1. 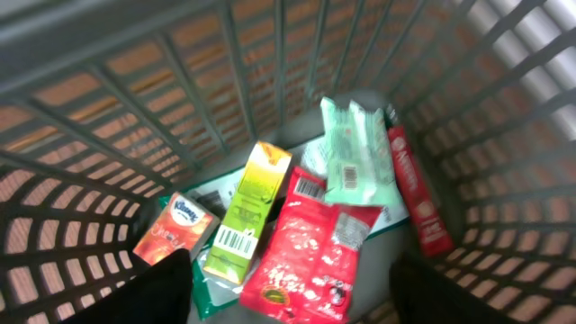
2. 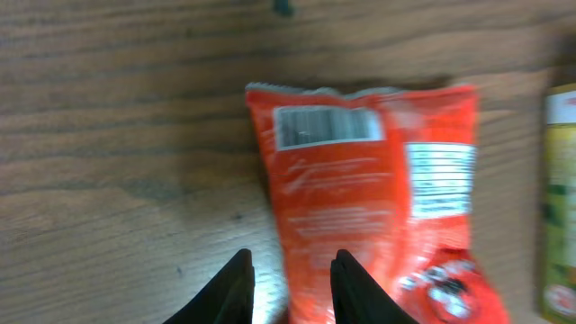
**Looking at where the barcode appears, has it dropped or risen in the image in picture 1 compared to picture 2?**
dropped

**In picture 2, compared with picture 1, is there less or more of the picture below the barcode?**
more

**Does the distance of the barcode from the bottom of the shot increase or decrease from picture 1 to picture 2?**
increase

